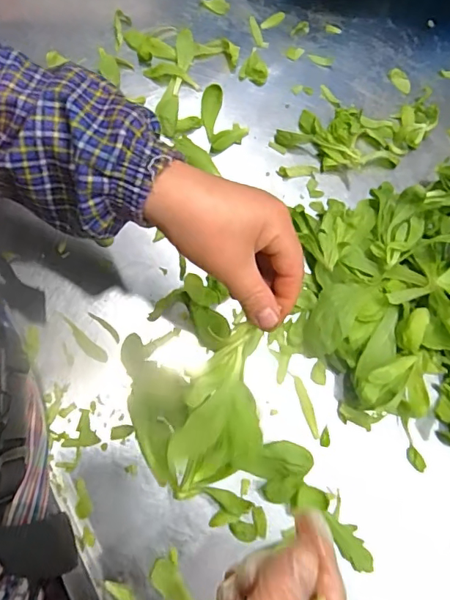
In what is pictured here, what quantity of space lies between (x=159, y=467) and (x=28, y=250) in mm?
228

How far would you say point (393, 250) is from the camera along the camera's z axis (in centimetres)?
44.8

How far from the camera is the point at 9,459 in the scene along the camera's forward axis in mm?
289

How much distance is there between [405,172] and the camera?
524mm

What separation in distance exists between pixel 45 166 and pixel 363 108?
0.399m

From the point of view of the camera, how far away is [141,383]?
1.434 ft

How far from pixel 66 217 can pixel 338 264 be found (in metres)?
0.270

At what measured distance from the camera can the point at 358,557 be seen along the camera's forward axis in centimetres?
43.7

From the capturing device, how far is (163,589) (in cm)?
41.1

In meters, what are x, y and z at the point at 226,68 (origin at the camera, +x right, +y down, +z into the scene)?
(0.001, -0.288, 0.518)

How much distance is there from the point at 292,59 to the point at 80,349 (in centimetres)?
41.9

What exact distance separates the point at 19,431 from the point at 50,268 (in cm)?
18.8

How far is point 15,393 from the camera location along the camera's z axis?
0.981 feet

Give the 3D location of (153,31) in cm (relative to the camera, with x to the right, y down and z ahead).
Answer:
(-9.1, -34.3, 52.0)

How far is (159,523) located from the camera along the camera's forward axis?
1.394 ft

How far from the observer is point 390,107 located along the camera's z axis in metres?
0.534

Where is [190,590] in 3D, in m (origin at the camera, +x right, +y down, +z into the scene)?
(-0.029, 0.207, 0.411)
